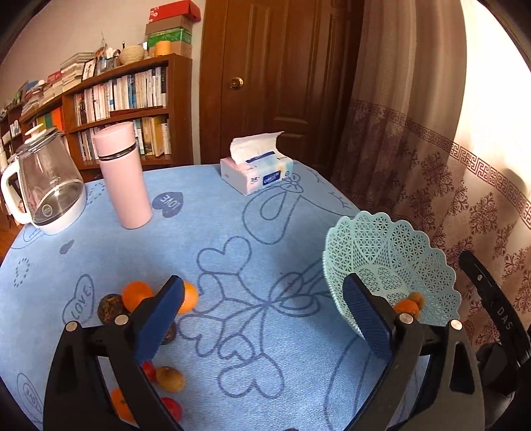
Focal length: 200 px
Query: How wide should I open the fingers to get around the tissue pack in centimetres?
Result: 13.0
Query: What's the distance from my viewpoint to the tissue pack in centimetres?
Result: 37.3
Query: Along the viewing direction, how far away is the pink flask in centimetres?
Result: 19.9
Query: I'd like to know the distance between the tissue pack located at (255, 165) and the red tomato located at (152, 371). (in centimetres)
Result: 35.4
